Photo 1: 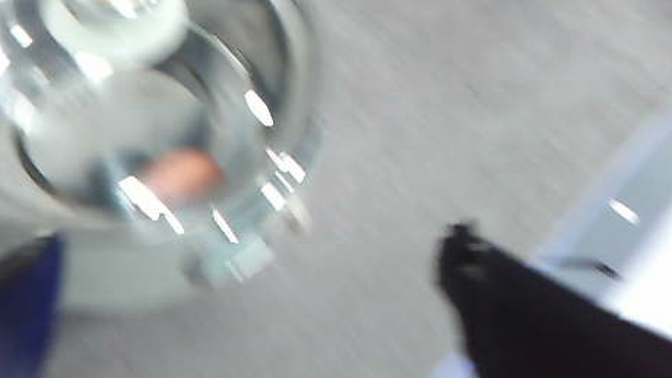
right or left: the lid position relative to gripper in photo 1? left
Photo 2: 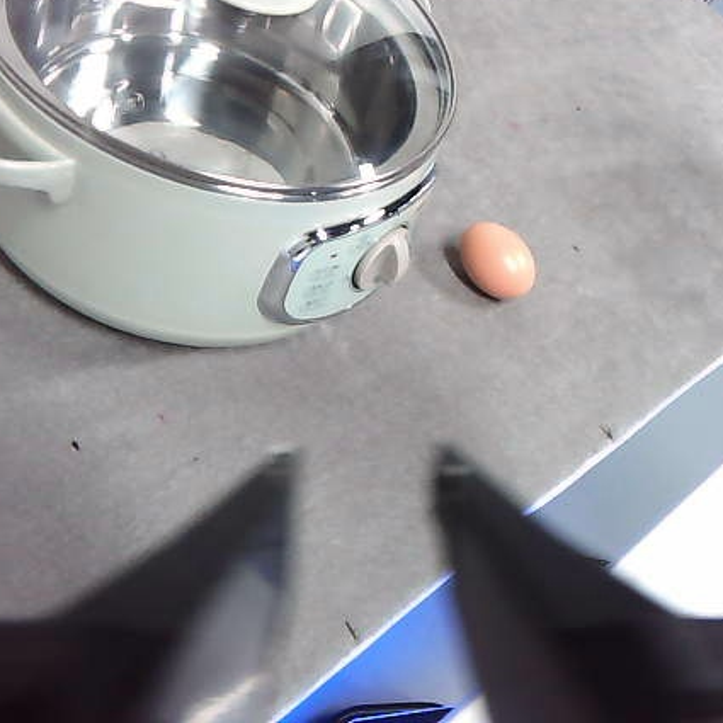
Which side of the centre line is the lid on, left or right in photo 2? left
